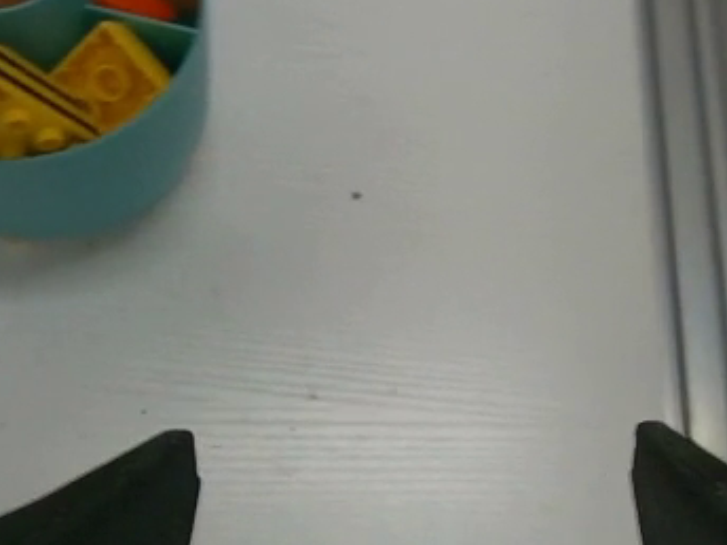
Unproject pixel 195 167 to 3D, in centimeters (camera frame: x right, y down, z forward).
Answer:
(-8.1, -5.0, 42.1)

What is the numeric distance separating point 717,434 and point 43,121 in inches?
13.76

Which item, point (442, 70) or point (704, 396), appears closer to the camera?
point (704, 396)

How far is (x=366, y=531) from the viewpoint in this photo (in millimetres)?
370

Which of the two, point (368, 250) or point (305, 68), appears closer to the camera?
point (368, 250)

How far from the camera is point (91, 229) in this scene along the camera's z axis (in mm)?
376

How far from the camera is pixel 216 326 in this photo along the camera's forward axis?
1.292ft

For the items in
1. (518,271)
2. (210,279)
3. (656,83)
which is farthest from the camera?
(656,83)

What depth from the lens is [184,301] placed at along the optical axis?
396 millimetres

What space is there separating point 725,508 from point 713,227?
415 millimetres

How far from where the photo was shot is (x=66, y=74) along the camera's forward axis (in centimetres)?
32.8

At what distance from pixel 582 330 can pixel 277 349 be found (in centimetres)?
15.4

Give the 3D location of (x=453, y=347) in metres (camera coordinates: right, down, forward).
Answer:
(0.044, 0.037, 0.407)

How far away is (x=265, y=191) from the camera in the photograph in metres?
0.422

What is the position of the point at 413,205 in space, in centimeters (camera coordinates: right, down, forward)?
(2.6, -3.3, 43.2)

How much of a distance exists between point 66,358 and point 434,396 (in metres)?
0.167

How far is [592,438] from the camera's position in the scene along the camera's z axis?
40.1cm

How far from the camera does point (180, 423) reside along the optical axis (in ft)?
1.233

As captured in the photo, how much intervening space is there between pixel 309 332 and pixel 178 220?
0.269 ft

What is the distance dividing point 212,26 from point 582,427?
0.918ft

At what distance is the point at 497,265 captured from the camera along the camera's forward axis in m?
0.427

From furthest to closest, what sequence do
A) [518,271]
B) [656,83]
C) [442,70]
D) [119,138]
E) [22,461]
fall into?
[656,83] > [442,70] > [518,271] > [22,461] > [119,138]

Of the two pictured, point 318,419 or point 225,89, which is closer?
point 318,419
